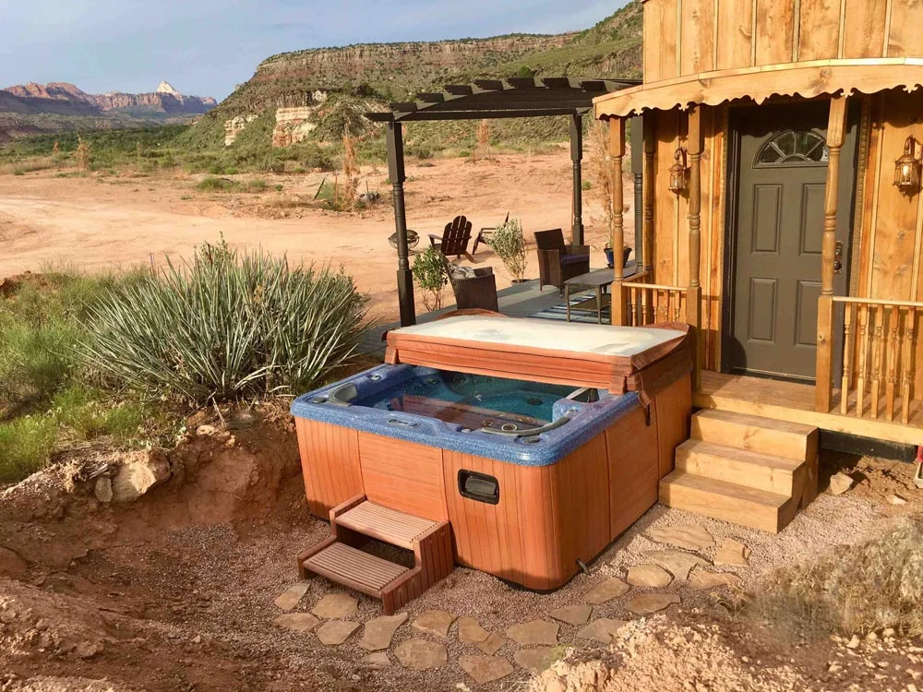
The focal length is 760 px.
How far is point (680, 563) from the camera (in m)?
4.465
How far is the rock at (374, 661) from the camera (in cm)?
375.0
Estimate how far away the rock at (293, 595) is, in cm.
442.2
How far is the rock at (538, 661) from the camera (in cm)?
365.2
